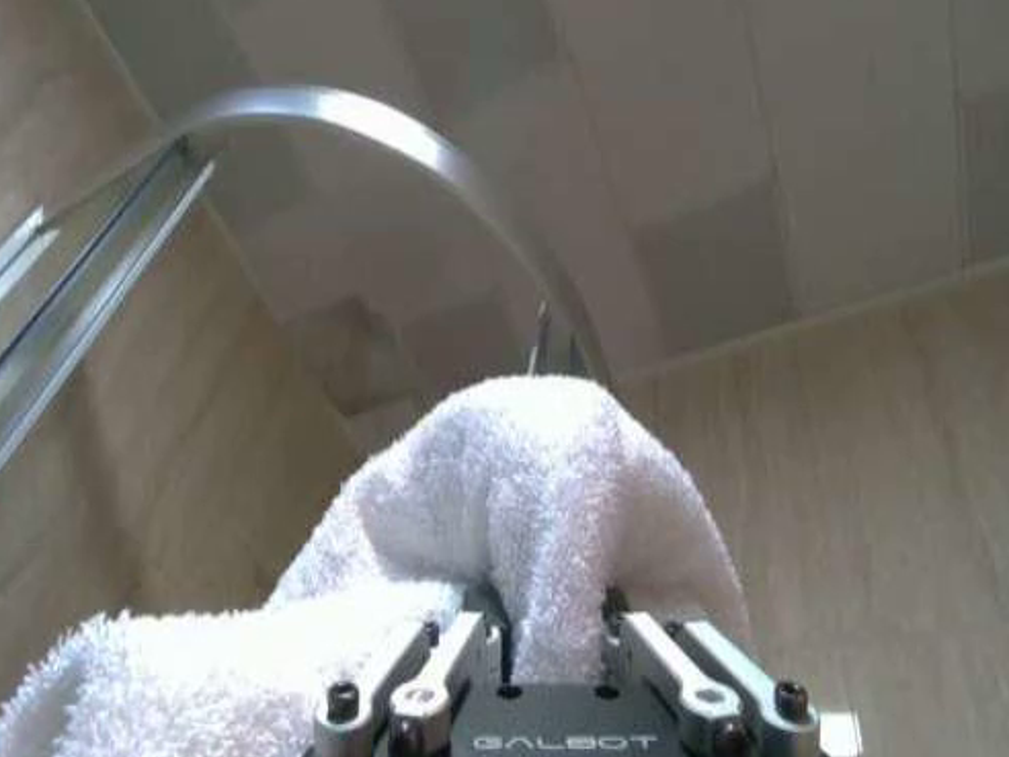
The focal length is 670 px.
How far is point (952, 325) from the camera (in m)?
1.316
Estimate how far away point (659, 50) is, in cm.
121.6
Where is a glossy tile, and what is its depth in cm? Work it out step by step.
Pixel: (852, 5)
Opposite edges: (768, 106), (952, 92)
Span in the image = √((952 − 768)² + (106 − 92)²) = 185 px
Real span ≈ 31.7 cm
Depth = focal length × real span ÷ span in the image = 670 × 31.7 ÷ 185 = 114.8 cm
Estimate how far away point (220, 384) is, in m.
1.502
